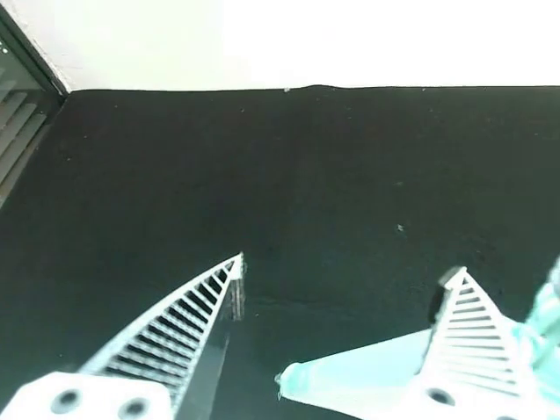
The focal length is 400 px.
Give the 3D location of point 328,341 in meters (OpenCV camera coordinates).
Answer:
(0.046, 0.124, 0.375)

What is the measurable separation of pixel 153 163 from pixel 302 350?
32.1cm

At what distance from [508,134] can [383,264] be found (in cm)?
21.9

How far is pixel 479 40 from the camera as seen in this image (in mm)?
482

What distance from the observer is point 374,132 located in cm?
50.0

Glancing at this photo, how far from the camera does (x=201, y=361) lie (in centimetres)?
9.6

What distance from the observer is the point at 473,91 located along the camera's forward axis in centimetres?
50.7

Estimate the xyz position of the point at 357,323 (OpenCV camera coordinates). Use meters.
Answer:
(0.074, 0.108, 0.379)

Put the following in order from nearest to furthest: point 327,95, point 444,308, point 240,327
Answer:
point 444,308, point 240,327, point 327,95

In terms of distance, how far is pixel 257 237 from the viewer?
0.449m

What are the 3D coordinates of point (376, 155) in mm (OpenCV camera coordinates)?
(117, -65, 480)

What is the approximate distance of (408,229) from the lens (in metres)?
0.420

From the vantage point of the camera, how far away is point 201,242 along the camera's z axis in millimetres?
460

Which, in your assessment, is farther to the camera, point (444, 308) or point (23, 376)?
point (23, 376)

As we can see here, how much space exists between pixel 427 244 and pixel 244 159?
24.7cm

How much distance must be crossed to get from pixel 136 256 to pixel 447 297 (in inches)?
16.49

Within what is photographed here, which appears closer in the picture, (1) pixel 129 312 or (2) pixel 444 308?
(2) pixel 444 308

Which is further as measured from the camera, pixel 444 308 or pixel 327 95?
pixel 327 95

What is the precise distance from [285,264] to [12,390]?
30.9 centimetres

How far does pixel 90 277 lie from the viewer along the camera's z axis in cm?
46.4

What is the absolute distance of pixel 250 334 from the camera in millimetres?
393

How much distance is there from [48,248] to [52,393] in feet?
1.606

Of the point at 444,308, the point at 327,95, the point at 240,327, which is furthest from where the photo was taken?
the point at 327,95
